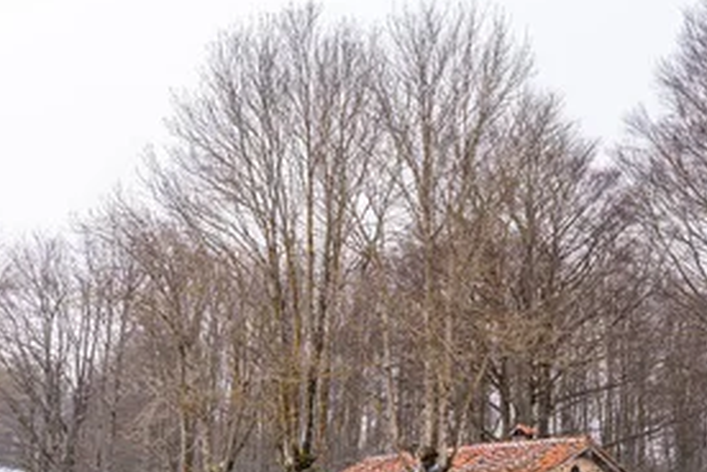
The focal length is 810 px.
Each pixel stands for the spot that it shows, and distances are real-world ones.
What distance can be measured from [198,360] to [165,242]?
398cm

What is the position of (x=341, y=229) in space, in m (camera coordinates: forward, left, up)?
(25.64, 0.26, 0.17)

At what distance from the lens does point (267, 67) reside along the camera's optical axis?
26347mm

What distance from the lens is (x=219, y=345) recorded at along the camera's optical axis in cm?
2905

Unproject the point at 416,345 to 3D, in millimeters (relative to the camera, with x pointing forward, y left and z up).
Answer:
(24501, -1926, -3299)

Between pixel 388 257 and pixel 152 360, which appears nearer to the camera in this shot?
pixel 388 257

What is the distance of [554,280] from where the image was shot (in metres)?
32.0

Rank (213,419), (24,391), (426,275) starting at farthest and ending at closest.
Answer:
(24,391) → (213,419) → (426,275)

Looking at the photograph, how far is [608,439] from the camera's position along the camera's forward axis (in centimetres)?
3643

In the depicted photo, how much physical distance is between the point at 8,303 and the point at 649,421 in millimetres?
32843

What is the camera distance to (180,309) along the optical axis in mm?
27472

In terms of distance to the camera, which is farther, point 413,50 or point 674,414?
point 674,414

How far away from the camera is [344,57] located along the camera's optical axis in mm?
26132

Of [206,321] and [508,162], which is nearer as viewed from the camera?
[508,162]

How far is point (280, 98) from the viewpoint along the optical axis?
26.2 metres

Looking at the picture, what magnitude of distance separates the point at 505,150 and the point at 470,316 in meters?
5.27

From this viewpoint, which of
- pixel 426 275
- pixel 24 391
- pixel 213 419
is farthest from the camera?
pixel 24 391

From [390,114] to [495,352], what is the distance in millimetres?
8182

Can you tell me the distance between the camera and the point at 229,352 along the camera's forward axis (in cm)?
2842

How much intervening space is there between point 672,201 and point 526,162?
203 inches

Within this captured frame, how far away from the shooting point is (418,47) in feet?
82.2

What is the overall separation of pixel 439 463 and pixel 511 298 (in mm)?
8896

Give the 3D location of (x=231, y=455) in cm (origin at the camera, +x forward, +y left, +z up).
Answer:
(2702, 382, -711)
